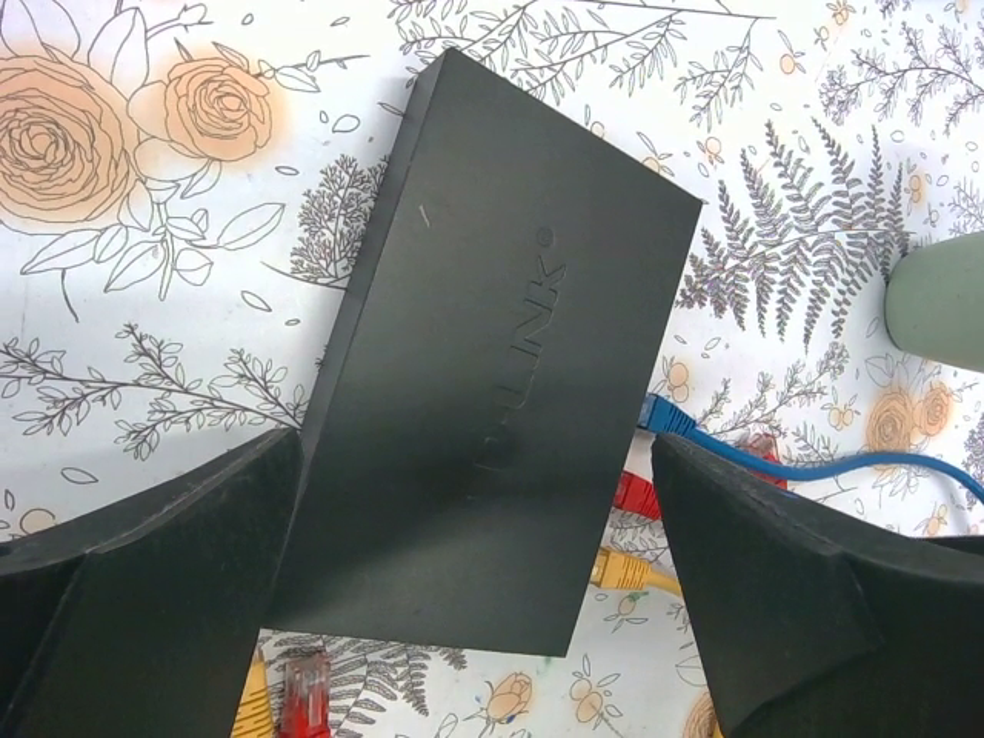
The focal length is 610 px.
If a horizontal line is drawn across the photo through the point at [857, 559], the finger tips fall above it.
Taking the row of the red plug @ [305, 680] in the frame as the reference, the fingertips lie above it.
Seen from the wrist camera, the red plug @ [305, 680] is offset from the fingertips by 51mm to the left.
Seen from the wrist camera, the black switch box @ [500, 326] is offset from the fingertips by 7mm to the right.
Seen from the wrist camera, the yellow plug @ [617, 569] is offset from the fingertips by 49mm to the right.
